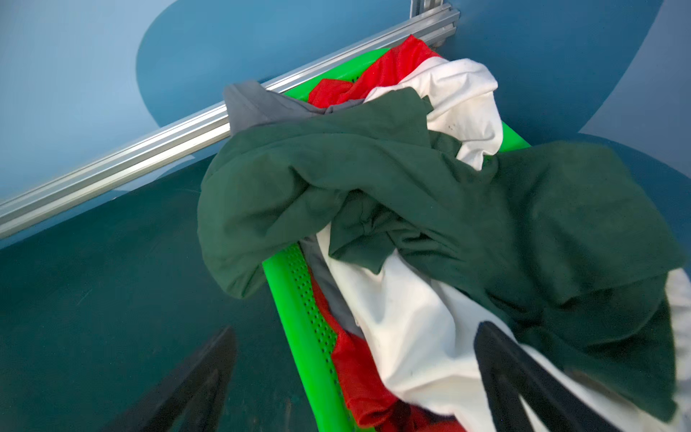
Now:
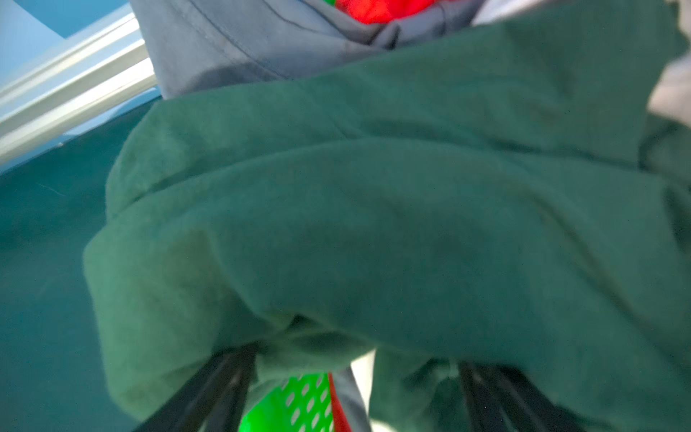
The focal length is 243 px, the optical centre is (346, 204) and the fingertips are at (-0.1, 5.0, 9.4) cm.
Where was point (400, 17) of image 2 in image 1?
[333, 104]
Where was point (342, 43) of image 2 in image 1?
[310, 114]
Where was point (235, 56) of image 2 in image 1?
[265, 119]
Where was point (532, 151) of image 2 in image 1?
[384, 139]
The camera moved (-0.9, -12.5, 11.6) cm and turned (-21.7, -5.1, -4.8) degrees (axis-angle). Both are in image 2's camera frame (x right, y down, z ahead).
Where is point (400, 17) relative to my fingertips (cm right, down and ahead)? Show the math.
Match in image 1: (333, 104)
Lens distortion: small, but non-square pixels can throw off triangulation
Depth by eye: about 11.0 cm
Right of the camera: about 2.4 cm
Down from the camera: about -7.9 cm
Offset = (right, down, depth) - fingertips = (2.4, -7.9, 11.0) - (-0.1, 5.0, 9.4) = (2.5, -12.9, 1.6) cm
Between the fingers? no
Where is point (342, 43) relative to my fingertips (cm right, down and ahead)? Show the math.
Match in image 1: (310, 114)
Lens distortion: small, but non-square pixels can throw off triangulation
Depth by eye: about 10.8 cm
Right of the camera: about -0.2 cm
Down from the camera: about -6.7 cm
Offset = (right, down, depth) - fingertips = (-0.2, -6.7, 10.8) - (-0.1, 5.0, 9.4) = (-0.1, -11.7, 1.4) cm
Between the fingers? no
